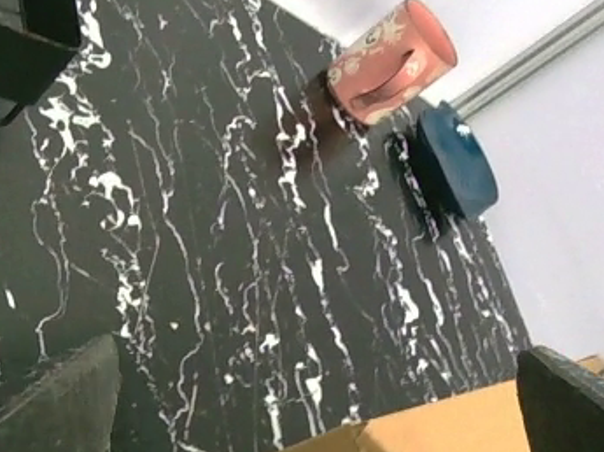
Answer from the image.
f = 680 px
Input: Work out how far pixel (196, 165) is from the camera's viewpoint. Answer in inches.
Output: Depth: 20 inches.
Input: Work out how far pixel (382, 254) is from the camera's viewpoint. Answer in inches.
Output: Depth: 26 inches.
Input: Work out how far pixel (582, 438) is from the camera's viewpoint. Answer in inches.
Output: Depth: 4 inches.
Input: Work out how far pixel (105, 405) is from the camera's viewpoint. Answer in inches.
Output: Depth: 5 inches.
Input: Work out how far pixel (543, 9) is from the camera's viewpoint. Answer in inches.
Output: Depth: 36 inches.
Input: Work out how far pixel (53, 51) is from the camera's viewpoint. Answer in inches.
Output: Depth: 14 inches.
